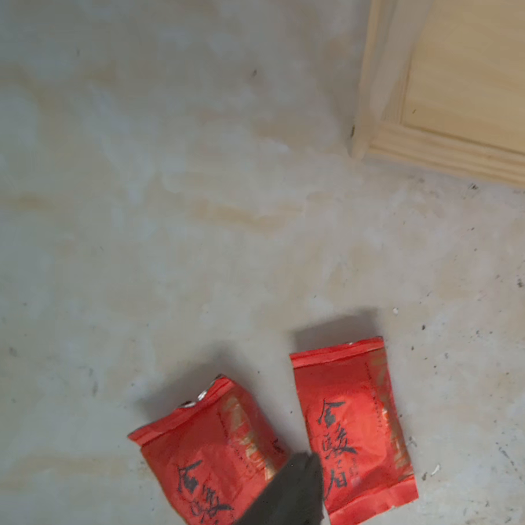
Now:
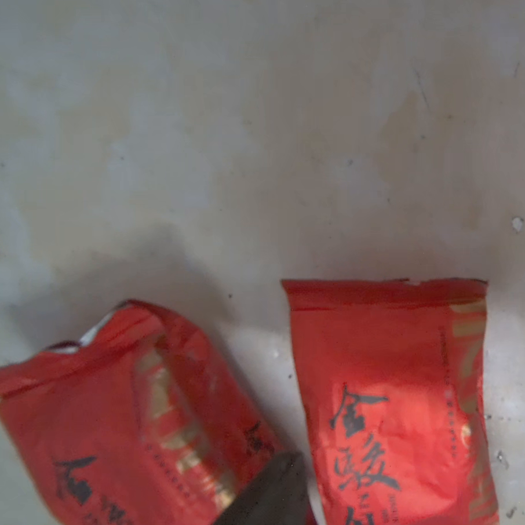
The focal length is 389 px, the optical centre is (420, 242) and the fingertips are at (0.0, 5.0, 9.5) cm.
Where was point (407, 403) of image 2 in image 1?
[355, 405]
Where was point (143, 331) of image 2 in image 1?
[226, 388]
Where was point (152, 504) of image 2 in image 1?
[231, 481]
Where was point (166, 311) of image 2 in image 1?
[233, 380]
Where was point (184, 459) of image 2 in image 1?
[249, 449]
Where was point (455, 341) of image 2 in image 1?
[373, 367]
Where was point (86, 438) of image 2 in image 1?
[197, 451]
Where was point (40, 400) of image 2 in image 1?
[167, 439]
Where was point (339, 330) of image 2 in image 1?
[318, 373]
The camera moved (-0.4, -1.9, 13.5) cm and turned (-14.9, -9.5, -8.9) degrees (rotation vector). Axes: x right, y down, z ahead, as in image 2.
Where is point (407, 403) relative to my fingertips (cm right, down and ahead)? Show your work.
Match in image 1: (355, 405)
Lens distortion: small, but non-square pixels can throw off triangulation
Depth by eye ~ 10.5 cm
Right of the camera ~ -0.4 cm
Down from the camera ~ 4.1 cm
From the fingertips = (right, down, depth) - fingertips = (-0.4, 4.1, 10.5) - (0.0, 5.0, 9.5) = (-0.4, -0.9, 1.0) cm
Between the fingers? maybe
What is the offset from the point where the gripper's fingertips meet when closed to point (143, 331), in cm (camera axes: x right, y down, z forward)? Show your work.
Match in image 1: (226, 388)
Lens distortion: small
Corrected for the turn = (226, 388) rotated by (14.9, 9.5, 8.9) degrees = (298, 252)
Disparity in x = 298 - 143 = 155 px
Pixels from centre = 298 - 420 = -122 px
Depth = (focal length * move right - pixels from centre * move ahead) / disparity = (389 * (-0.4) - (-122) * 13.5) / 155 = (-155.6 - (-1647)) / 155 = 1491.4 / 155 = 9.6 cm
Right of the camera ~ -6.9 cm
Down from the camera ~ 2.0 cm
From the fingertips = (right, down, depth) - fingertips = (-6.9, 2.0, 9.6) - (0.0, 5.0, 9.5) = (-6.9, -3.0, 0.1) cm
Between the fingers? no
